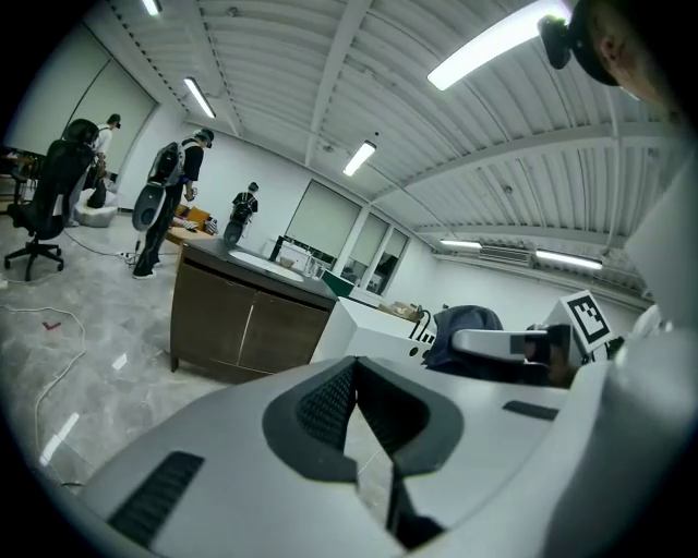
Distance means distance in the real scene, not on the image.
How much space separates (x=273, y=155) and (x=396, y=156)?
3.05m

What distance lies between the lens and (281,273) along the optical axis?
2.886 ft

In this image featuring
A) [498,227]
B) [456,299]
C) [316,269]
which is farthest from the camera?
[456,299]

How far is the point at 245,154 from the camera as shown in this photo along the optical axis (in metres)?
3.06

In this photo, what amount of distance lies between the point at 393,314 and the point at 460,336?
330.9cm

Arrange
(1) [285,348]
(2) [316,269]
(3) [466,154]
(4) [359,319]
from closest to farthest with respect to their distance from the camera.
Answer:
(1) [285,348] < (2) [316,269] < (4) [359,319] < (3) [466,154]

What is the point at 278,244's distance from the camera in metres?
1.05

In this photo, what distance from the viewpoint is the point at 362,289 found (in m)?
4.87

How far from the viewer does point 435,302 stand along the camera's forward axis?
199.22 inches

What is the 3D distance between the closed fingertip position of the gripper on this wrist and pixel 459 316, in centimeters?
13.0

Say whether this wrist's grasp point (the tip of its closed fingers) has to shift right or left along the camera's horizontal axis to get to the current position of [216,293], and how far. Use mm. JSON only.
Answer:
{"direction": "left", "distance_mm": 625}

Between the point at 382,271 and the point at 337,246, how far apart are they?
5.359 feet

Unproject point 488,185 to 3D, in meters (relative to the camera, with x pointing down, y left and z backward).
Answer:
(-1.372, -2.045, -1.859)

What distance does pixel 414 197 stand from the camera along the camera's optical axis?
9.894 ft

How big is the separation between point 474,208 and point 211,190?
5.74m

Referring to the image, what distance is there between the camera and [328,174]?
145.77 inches

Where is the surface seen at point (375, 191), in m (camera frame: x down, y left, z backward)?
(-2.175, -0.614, -3.866)

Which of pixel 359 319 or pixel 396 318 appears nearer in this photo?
pixel 359 319

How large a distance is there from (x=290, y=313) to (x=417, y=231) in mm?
4816

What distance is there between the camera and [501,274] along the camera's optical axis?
3408 millimetres

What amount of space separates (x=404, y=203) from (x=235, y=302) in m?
4.14

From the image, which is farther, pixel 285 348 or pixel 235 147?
pixel 235 147

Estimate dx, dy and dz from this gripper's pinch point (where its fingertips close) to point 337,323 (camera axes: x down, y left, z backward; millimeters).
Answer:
(384, 139, -1419)

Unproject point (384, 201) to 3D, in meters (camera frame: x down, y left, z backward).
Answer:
(-2.052, -0.888, -4.159)

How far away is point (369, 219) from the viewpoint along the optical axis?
4.63m

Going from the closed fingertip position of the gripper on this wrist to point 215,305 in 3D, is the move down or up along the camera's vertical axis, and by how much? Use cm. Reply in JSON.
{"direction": "down", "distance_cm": 8.1}

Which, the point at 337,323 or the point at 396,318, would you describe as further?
the point at 396,318
